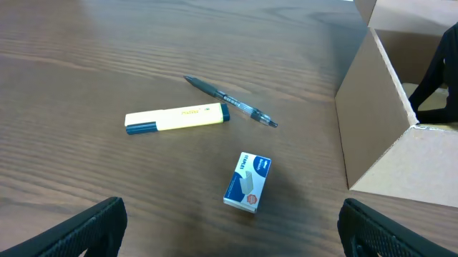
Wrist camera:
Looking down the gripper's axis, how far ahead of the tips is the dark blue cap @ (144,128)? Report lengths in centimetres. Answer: 16.0 centimetres
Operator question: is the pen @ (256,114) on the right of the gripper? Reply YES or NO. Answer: YES
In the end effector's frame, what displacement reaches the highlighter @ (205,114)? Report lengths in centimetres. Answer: 2.8 centimetres to the left / 3.1 centimetres down / 17.6 centimetres forward
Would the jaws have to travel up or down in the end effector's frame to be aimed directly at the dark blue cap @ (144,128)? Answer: down
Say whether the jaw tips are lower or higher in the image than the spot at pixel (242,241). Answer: higher
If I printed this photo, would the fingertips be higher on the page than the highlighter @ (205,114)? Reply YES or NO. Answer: NO
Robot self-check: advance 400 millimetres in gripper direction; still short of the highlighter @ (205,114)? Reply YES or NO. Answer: NO
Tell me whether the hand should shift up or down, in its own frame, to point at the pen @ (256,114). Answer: down
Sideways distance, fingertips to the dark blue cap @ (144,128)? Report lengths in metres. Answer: 0.095 metres to the left
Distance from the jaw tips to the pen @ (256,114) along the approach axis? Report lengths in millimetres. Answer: 187 millimetres
